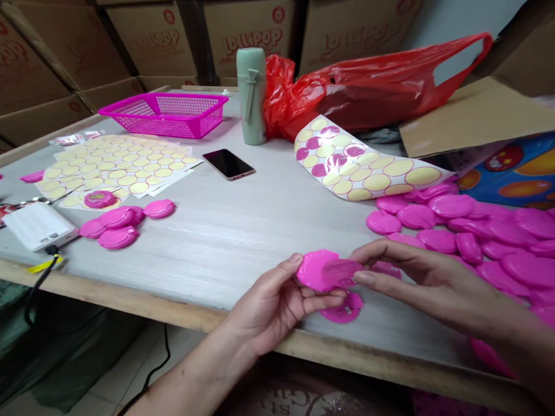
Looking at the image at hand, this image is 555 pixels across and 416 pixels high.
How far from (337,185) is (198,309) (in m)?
0.371

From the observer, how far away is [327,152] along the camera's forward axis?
1.421 feet

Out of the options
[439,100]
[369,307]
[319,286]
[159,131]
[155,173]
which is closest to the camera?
[319,286]

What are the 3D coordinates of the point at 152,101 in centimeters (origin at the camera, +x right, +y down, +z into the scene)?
(-46.9, -53.2, 63.3)

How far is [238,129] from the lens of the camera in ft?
2.000

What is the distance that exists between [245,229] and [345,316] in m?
0.211

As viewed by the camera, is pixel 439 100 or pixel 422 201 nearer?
pixel 422 201

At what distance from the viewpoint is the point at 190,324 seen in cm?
20.4

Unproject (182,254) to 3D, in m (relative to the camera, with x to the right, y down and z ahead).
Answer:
(-0.157, 0.102, 0.281)

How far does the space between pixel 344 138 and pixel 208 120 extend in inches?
16.27

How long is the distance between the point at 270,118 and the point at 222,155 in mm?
170

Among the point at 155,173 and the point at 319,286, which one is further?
the point at 155,173

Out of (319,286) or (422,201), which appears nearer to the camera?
(319,286)

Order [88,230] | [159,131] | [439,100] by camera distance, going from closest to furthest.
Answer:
1. [88,230]
2. [439,100]
3. [159,131]

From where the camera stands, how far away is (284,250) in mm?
304

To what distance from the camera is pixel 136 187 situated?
0.376 m

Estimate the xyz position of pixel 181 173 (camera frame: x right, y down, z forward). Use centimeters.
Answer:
(-23.7, -11.3, 42.1)

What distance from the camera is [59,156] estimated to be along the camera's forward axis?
1.458 feet

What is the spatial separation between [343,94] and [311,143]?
14.4 cm

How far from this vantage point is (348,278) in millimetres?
185

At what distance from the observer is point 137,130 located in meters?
0.560

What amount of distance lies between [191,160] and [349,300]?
1.647 ft

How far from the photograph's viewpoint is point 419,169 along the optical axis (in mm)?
305
